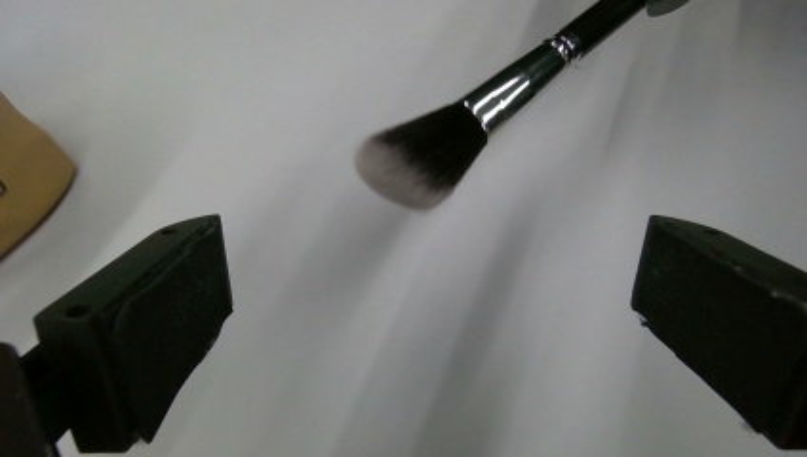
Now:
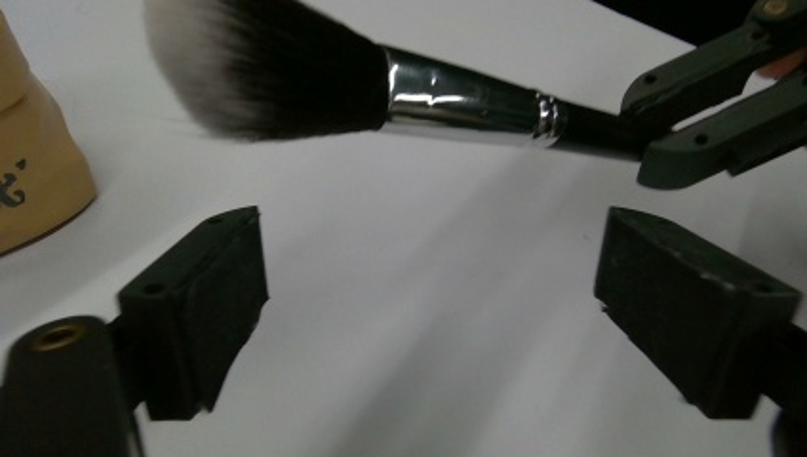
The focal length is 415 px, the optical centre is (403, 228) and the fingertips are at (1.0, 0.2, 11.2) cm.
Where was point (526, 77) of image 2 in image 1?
out of view
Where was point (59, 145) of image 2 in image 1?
[19, 129]
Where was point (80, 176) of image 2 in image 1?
[51, 151]
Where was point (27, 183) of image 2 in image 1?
[2, 171]
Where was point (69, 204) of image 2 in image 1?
[51, 187]
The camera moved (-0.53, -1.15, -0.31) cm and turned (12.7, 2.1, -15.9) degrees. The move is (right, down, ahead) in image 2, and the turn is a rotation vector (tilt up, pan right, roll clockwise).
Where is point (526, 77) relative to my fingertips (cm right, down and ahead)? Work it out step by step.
Match in image 1: out of view, so can't triangulate
Depth by eye ≈ 30.3 cm
Right of the camera ≈ 9.0 cm
Down from the camera ≈ -11.2 cm
Offset = (right, down, depth) − fingertips = (9.0, -11.2, 30.3) − (1.0, 0.2, 11.2) = (8.0, -11.4, 19.1) cm
Between the fingers? no
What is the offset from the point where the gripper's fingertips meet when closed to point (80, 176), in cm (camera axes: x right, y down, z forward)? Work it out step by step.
Match in image 1: (51, 151)
Lens distortion: small
With the camera's turn undone = (51, 151) rotated by (-12.7, -2.1, 15.9) degrees = (62, 148)
Shift in y = 148 − 176 = -28 px
Pixels from centre = 148 − 228 = -80 px
Depth = (focal length × move down − pixels from centre × move ahead) / shift = (415 × (-1.15) − (-80) × (-0.31)) / (-28) = (-477.25 − 24.8) / (-28) = -502.05 / (-28) = 17.9 cm
Right of the camera ≈ -14.1 cm
Down from the camera ≈ -2.3 cm
Offset = (right, down, depth) − fingertips = (-14.1, -2.3, 17.9) − (1.0, 0.2, 11.2) = (-15.1, -2.5, 6.7) cm
Between the fingers? no
